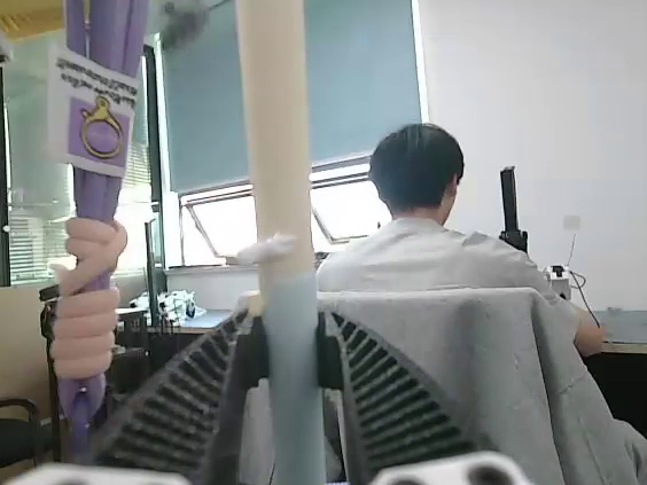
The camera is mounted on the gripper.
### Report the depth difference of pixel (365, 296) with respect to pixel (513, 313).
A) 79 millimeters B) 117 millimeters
B

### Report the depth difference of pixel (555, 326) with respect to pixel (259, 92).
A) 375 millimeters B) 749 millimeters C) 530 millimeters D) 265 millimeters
C

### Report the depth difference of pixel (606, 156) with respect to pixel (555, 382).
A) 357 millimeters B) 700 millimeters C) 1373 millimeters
C

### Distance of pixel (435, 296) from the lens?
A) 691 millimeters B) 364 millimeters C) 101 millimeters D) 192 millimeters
A

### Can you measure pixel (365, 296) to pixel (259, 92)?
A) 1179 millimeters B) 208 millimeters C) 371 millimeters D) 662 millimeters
D

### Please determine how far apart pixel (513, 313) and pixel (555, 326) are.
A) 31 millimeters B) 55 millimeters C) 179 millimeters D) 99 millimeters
B

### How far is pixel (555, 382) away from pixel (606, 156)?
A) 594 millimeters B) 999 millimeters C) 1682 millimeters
C

